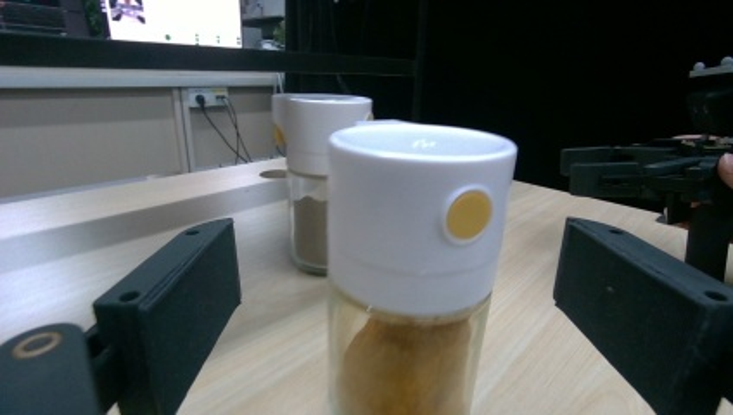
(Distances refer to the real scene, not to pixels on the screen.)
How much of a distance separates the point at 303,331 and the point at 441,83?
41.04 inches

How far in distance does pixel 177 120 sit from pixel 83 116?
0.279 metres

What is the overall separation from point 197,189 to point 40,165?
106.2 centimetres

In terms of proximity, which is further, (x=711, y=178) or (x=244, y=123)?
(x=244, y=123)

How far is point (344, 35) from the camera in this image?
1.293 metres

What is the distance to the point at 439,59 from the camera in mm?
1098

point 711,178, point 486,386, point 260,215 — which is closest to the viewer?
point 486,386

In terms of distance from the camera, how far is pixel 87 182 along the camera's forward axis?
121.0 cm

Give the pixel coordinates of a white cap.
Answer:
(420,215)

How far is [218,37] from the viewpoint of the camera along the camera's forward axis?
1803 mm

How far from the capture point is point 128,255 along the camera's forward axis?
10.57 inches

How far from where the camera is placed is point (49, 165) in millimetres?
1127

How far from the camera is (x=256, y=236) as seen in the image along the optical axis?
305 mm

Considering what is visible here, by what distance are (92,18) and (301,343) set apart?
1852 mm

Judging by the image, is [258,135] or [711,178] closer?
[711,178]

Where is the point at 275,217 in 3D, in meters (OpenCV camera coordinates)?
(-0.083, 0.008, 0.344)

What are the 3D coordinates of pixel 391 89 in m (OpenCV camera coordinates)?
(0.081, -0.381, 1.200)

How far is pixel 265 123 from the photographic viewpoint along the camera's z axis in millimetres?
1645
